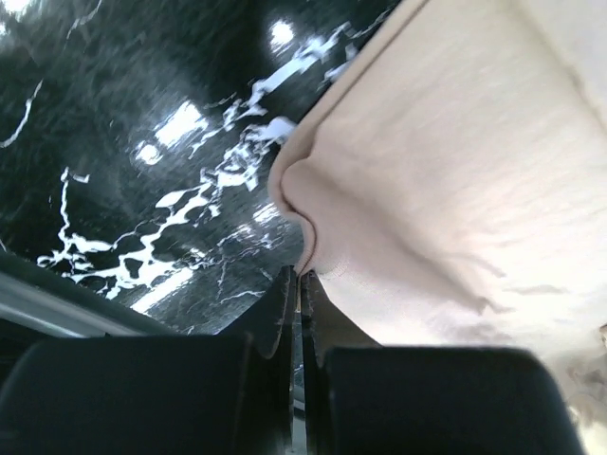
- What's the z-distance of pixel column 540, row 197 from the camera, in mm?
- 235 millimetres
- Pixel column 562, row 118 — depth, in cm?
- 19.7 centimetres
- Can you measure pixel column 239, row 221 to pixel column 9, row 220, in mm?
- 111 millimetres
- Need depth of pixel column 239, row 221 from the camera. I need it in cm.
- 20.6 centimetres
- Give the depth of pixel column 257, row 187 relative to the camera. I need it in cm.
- 19.3 centimetres
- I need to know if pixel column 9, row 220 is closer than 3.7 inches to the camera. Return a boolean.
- false
